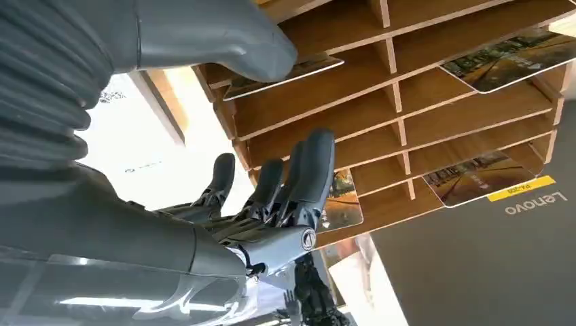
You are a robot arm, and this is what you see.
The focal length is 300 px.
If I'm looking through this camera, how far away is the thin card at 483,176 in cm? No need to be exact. 18
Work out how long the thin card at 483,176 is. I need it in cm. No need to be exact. 5
